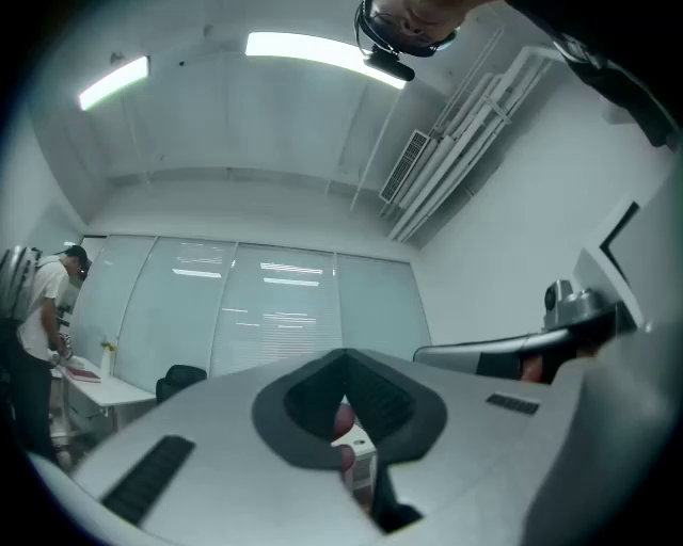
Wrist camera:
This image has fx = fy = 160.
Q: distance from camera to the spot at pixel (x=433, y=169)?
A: 4.5 ft
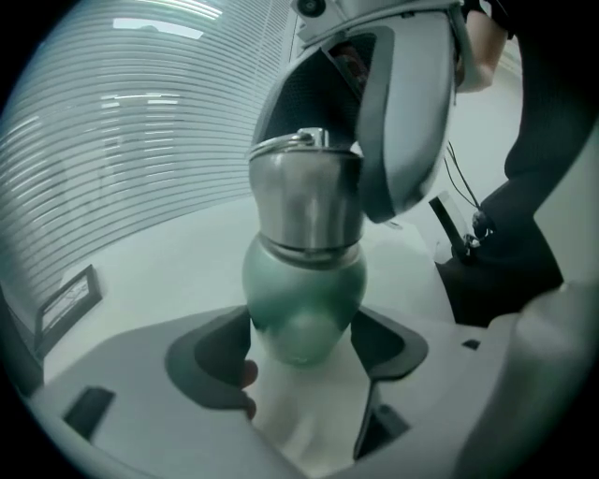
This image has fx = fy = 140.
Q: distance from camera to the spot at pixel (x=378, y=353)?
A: 0.2 ft
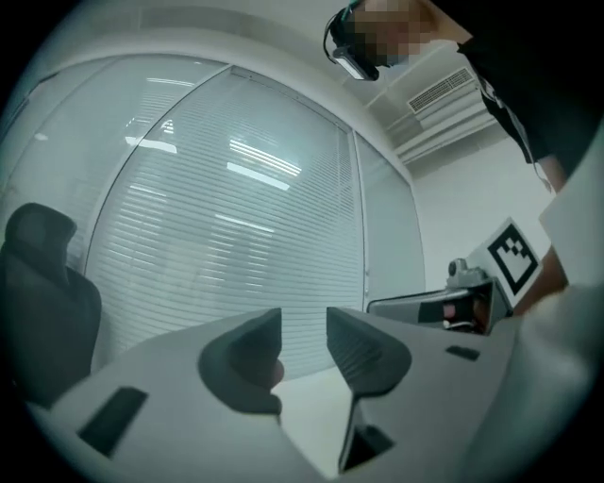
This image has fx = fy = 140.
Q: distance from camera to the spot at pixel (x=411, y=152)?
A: 4.4 ft
